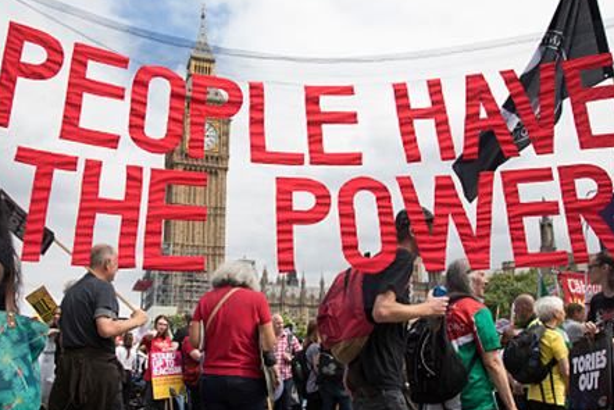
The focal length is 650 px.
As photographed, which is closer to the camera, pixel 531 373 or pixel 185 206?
pixel 185 206

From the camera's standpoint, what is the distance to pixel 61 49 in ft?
14.2

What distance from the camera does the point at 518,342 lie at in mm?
6257

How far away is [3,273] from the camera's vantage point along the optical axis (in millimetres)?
2568

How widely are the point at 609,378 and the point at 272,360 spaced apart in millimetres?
2311

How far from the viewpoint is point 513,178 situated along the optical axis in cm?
478

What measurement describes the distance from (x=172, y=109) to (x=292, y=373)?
729cm

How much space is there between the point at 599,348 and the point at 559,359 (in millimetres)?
1873

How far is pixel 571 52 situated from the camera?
5.01 metres

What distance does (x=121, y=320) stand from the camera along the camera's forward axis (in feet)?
15.6

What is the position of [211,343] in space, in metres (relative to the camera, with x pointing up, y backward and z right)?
(-0.99, -4.58, -0.68)

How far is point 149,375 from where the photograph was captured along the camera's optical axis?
1027 cm

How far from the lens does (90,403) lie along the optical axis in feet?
15.3

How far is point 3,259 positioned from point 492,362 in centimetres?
260

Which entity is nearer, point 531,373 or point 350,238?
point 350,238

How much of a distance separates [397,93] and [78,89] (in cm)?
225

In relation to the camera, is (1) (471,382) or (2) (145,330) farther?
(2) (145,330)

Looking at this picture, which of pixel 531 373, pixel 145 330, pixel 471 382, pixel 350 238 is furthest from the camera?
pixel 145 330

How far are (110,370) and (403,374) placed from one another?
2.27 metres

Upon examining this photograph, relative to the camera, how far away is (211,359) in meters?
4.54

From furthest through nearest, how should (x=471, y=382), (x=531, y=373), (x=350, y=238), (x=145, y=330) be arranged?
(x=145, y=330) → (x=531, y=373) → (x=350, y=238) → (x=471, y=382)

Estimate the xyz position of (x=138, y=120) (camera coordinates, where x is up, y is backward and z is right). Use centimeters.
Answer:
(59, -454, -118)

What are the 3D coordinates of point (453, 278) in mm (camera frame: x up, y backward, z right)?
(-455, -4037, 901)
